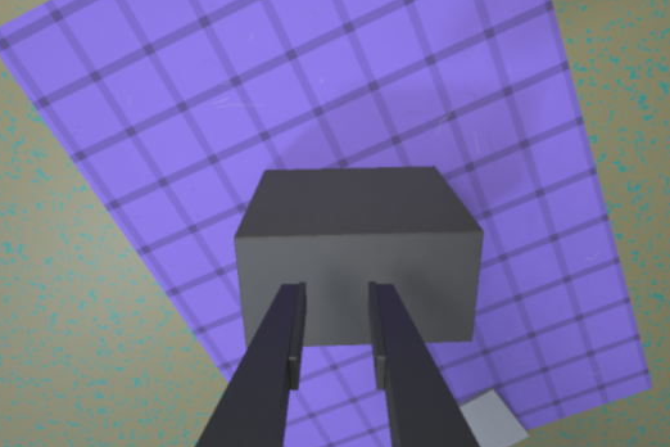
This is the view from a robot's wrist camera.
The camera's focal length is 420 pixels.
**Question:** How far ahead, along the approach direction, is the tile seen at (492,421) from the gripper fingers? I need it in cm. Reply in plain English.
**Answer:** The gripper's remaining advance to be level with the tile seen at (492,421) is 11.9 centimeters.

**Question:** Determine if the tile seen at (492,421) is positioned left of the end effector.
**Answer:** No.

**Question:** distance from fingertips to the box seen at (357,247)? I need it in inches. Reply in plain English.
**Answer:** The distance separating the box seen at (357,247) from the fingertips is 1.5 inches.

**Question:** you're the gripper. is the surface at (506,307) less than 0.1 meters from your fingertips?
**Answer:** No.

